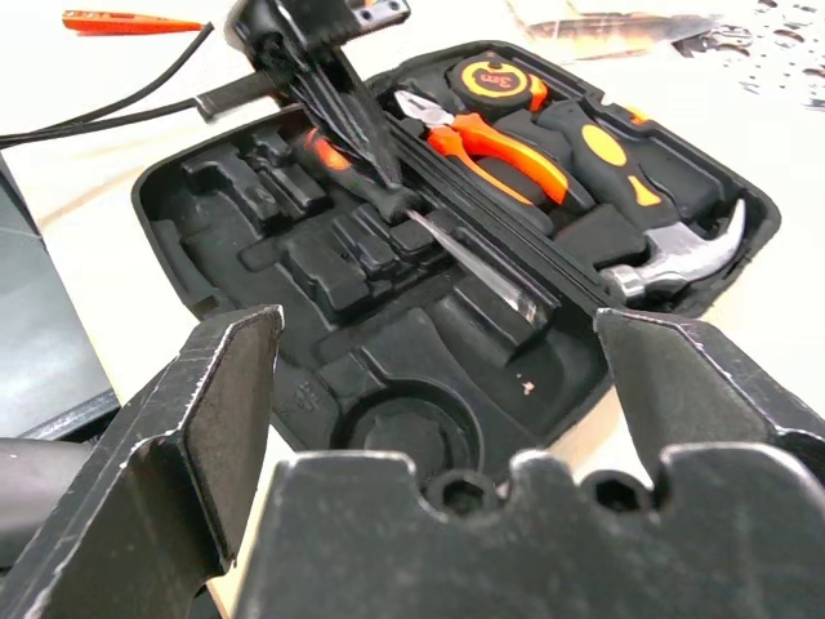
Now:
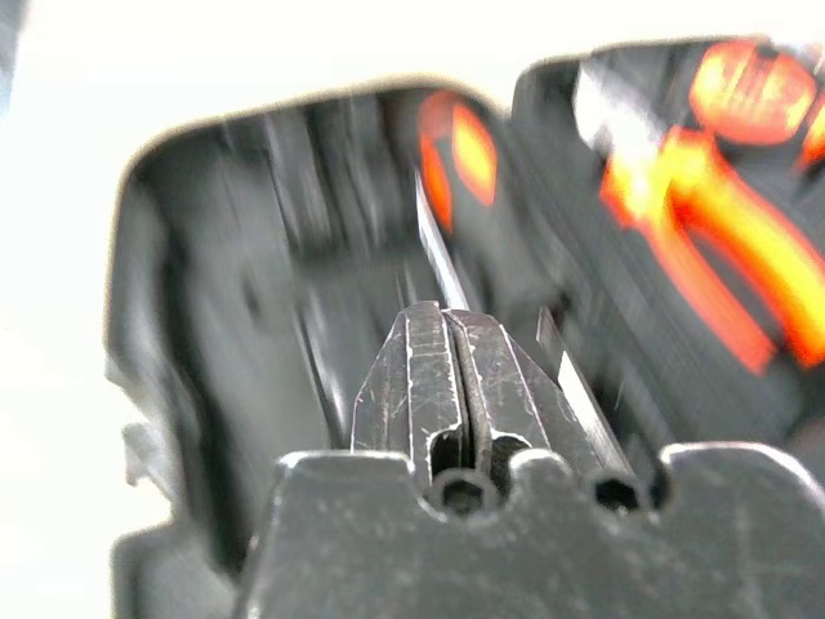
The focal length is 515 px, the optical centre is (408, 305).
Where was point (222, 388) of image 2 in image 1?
[248, 309]
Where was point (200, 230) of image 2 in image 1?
[190, 232]
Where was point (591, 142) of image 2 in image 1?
[416, 119]
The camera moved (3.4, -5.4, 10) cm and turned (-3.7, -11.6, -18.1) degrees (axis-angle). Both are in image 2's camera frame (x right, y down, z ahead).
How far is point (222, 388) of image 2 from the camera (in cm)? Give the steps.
Same point in image 1: (248, 309)
Lens distortion: small
With the camera's turn undone = (248, 309) rotated by (3.7, 11.6, 18.1) degrees = (366, 244)
Disparity in x = 366 - 222 = 144 px
Pixels from centre = 366 - 408 = -42 px
Depth = (focal length * move right - pixels from centre * move ahead) / disparity = (515 * 3.4 - (-42) * 10) / 144 = (1751 - (-420)) / 144 = 2171 / 144 = 15.1 cm
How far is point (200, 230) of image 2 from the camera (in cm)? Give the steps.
Same point in image 1: (190, 232)
Lens distortion: small
With the camera's turn undone = (190, 232) rotated by (3.7, 11.6, 18.1) degrees = (337, 157)
Disparity in x = 337 - 200 = 137 px
Pixels from centre = 337 - 408 = -71 px
Depth = (focal length * move right - pixels from centre * move ahead) / disparity = (515 * 3.4 - (-71) * 10) / 137 = (1751 - (-710)) / 137 = 2461 / 137 = 18.0 cm
